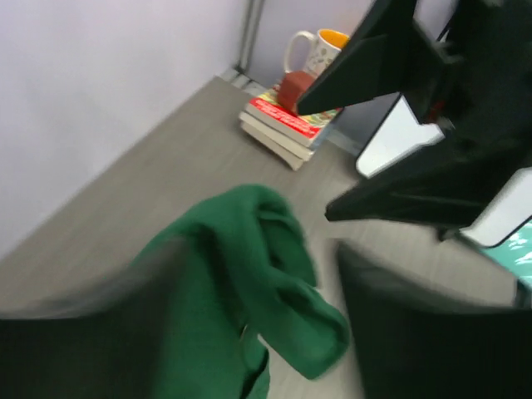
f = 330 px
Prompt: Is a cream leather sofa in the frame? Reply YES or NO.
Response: NO

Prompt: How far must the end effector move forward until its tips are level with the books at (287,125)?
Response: 37.8cm

